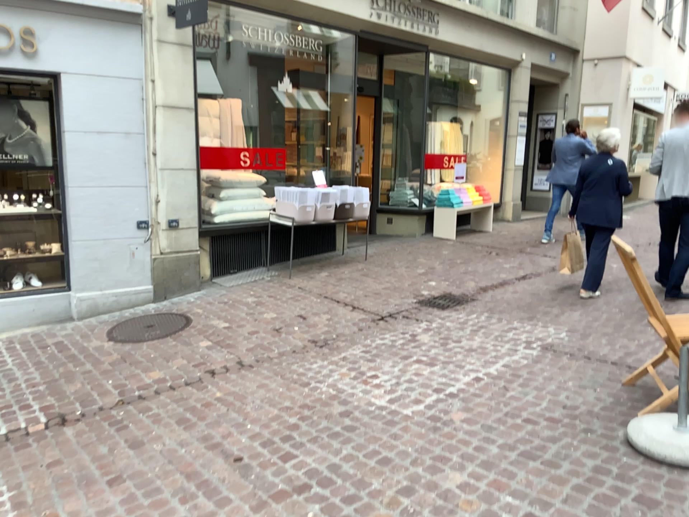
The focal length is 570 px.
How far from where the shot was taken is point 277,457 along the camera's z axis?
2770mm

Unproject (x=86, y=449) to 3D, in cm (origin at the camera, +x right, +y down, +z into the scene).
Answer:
(-135, 102, 302)

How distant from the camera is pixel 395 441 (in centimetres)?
284

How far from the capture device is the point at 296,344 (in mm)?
4461

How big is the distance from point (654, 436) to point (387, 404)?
1356 millimetres

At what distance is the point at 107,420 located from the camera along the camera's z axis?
11.0 feet

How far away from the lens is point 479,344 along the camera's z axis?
4.17m

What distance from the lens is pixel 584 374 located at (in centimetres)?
348

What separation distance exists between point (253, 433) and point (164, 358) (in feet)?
5.18

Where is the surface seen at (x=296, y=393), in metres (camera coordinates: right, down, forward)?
(-0.27, 0.84, 3.54)

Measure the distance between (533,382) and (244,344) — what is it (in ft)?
7.31

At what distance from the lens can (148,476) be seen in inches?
106

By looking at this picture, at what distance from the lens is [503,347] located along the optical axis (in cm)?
407

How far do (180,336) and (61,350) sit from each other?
37.4 inches

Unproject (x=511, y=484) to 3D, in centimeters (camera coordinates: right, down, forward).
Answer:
(73, 95, 239)

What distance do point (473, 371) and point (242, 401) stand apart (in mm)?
1484

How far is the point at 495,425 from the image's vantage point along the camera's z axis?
2.92 metres
